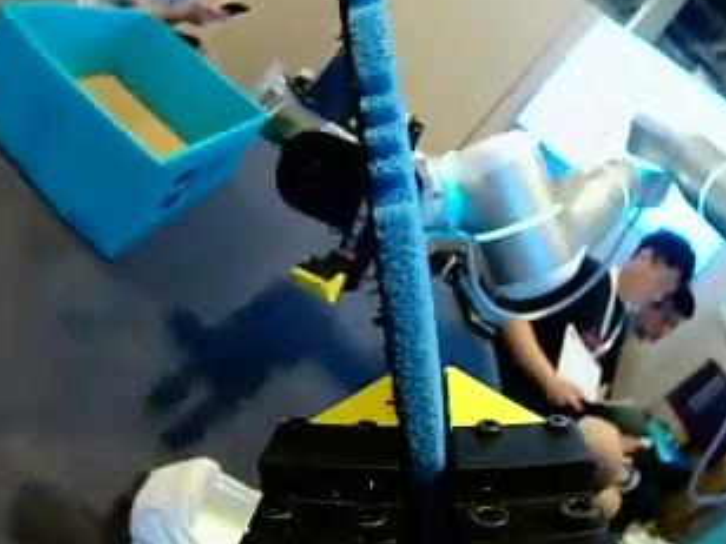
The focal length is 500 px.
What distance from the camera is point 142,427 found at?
39.5cm

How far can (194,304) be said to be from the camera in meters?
0.563

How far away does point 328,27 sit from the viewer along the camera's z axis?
2.385 m

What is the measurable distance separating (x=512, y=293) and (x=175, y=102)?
0.629 meters

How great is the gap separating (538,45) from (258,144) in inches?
66.31

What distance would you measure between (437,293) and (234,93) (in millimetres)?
605

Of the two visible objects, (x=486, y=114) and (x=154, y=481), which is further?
(x=486, y=114)

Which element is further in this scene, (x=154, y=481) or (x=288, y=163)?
(x=288, y=163)

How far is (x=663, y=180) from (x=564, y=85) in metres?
1.534

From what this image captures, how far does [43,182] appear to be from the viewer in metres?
0.474

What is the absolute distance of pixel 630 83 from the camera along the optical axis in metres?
1.745

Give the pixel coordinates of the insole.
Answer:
[385, 170]

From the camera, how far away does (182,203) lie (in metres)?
0.646

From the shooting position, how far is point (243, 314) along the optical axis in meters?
0.614

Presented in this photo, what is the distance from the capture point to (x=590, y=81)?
1.866 m

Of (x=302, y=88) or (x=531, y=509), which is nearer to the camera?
(x=531, y=509)

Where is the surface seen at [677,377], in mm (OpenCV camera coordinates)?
(1743, 685, 2399)

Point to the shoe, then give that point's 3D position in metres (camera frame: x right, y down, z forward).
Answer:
(187, 528), at (-0.108, 0.158, 0.260)

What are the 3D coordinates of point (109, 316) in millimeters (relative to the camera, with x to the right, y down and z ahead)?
(-254, 54, 454)
